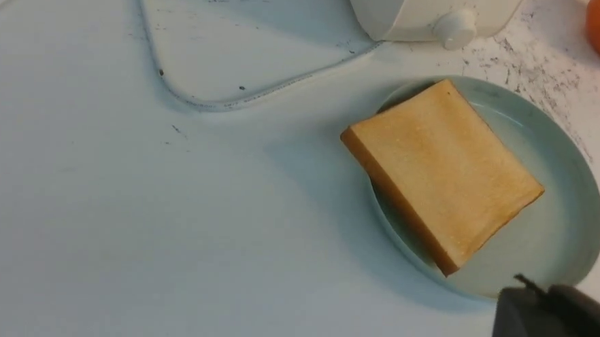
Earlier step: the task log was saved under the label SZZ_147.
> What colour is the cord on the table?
The cord is white.
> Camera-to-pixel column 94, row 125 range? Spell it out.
Forty-one centimetres.
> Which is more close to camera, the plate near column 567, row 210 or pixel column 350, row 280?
Pixel column 350, row 280.
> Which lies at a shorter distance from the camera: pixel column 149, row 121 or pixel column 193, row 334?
Pixel column 193, row 334.
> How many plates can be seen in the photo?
One plate can be seen.
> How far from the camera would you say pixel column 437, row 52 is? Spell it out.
Fifty-three centimetres.
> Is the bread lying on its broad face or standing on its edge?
The bread is lying on its broad face.
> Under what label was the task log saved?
The task log was saved under the label SZZ_147.
